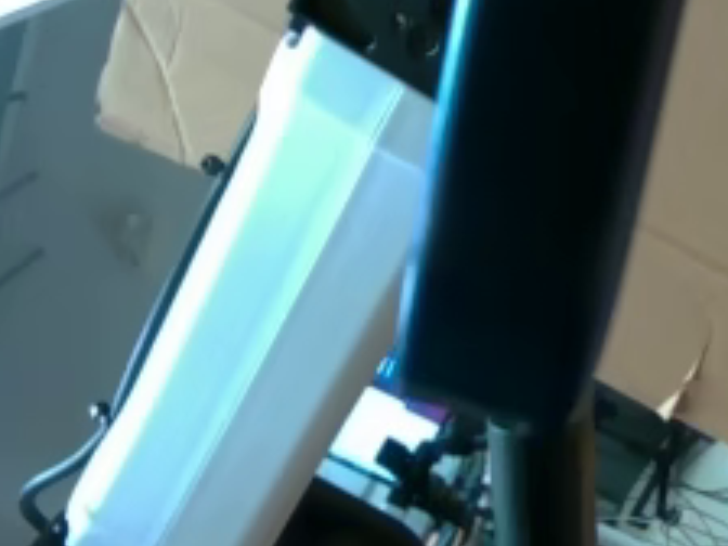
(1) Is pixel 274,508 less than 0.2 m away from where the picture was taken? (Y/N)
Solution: N
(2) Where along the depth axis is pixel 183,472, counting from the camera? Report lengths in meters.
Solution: 0.291 m
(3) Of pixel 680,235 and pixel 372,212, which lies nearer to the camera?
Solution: pixel 372,212
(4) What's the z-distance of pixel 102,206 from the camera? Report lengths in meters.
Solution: 5.209 m
